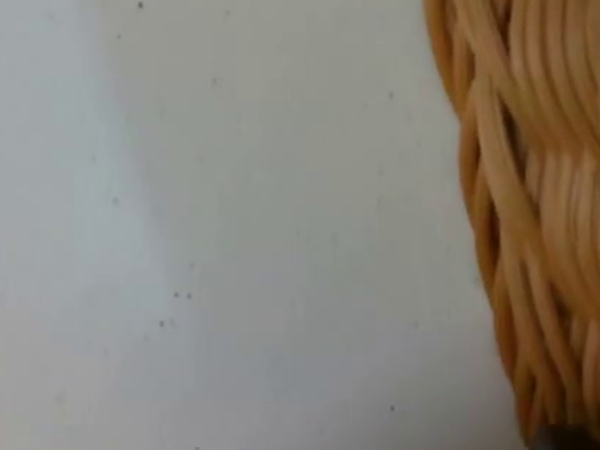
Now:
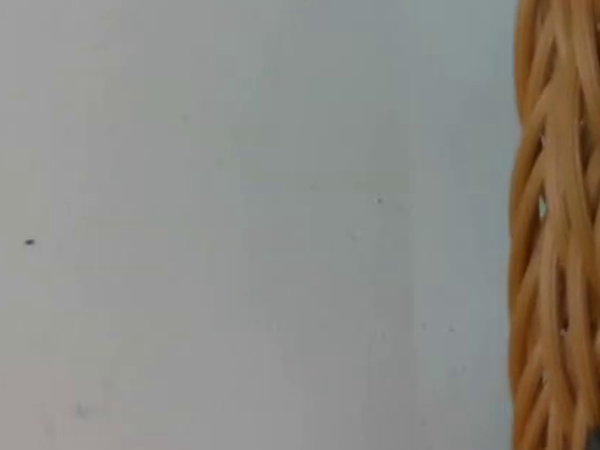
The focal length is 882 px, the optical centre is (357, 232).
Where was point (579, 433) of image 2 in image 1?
moved
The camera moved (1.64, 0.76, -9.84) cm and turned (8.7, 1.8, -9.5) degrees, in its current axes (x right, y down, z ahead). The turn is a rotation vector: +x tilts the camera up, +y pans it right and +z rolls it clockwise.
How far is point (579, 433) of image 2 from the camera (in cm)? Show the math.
Match in image 1: it moved, so can't triangulate
Estimated depth ≈ 12.1 cm
